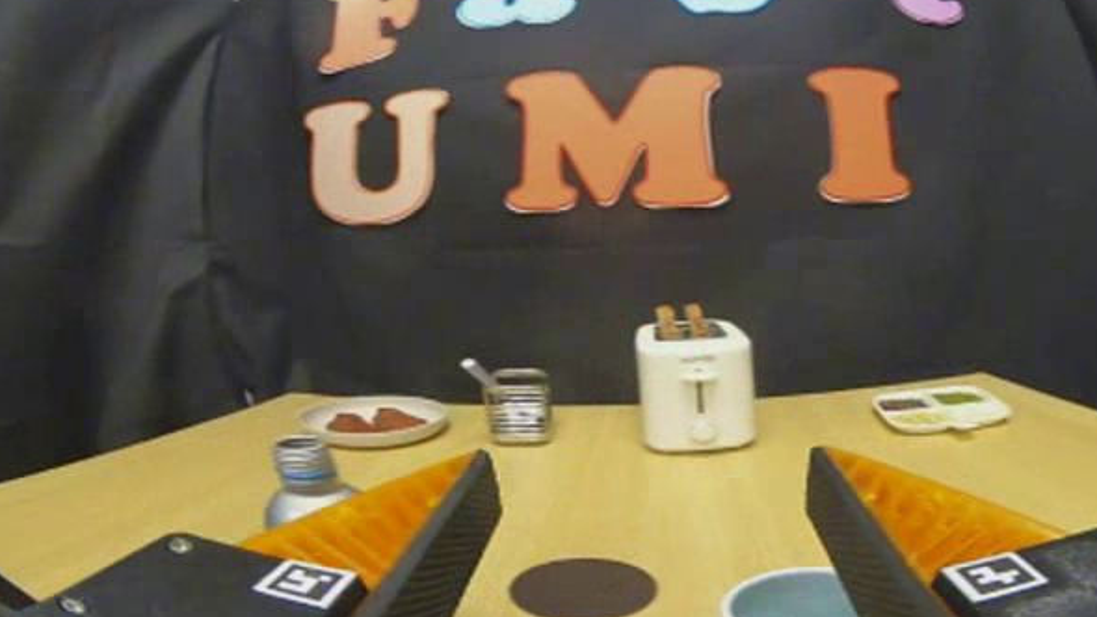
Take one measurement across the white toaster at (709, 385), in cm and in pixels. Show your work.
True span ≈ 12.6 cm
Opposite edges: (640, 389), (753, 383)
Span in the image = √((753 − 640)² + (389 − 383)²) = 113 px
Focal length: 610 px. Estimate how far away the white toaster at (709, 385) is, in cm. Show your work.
Depth = focal length × true span / span in the image = 610 × 12.6 / 113 = 68.0 cm
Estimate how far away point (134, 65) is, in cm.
80.5
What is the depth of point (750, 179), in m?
0.918
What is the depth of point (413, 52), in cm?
98.0
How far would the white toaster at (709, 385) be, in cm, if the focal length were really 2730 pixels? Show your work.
Depth = focal length × true span / span in the image = 2730 × 12.6 / 113 = 304.4 cm
